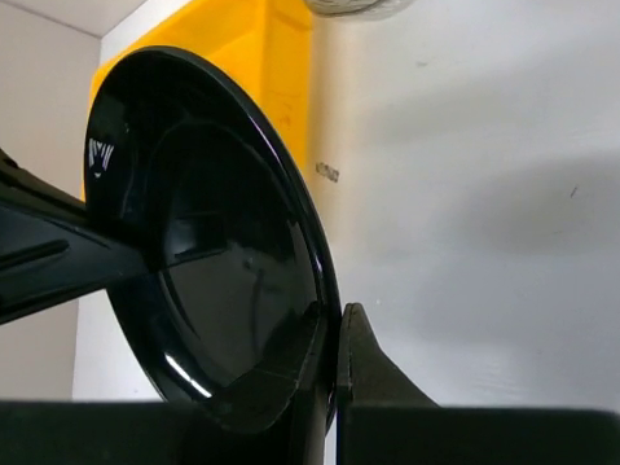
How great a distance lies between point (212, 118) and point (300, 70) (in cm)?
28.5

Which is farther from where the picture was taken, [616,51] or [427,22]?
[427,22]

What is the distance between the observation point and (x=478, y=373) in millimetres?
301

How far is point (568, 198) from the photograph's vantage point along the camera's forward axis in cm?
27.3

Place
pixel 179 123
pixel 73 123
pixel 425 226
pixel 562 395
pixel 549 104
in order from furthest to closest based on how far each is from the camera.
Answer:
pixel 73 123
pixel 425 226
pixel 549 104
pixel 562 395
pixel 179 123

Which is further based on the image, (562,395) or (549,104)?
(549,104)

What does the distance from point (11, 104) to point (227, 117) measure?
742 mm

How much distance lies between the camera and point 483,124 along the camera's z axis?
1.050ft

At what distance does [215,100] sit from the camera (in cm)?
16.7

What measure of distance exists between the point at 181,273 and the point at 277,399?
158mm

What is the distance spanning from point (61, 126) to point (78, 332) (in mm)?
317

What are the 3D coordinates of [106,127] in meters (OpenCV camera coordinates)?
(-0.078, -0.041, 0.206)

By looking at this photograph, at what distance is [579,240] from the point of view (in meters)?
0.27

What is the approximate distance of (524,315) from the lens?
0.931 feet

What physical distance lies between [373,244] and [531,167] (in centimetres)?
12.9

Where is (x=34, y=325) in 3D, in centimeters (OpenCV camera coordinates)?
(-40.0, 13.6, 77.0)

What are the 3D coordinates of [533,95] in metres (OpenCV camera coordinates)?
(0.135, -0.083, 0.297)

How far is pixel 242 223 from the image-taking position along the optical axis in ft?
0.63

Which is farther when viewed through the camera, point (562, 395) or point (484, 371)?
point (484, 371)

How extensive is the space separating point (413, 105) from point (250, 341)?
0.776 ft

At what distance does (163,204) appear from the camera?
0.22 m

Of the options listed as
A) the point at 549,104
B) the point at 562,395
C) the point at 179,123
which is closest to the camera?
the point at 179,123

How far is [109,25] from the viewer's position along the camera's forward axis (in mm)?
826
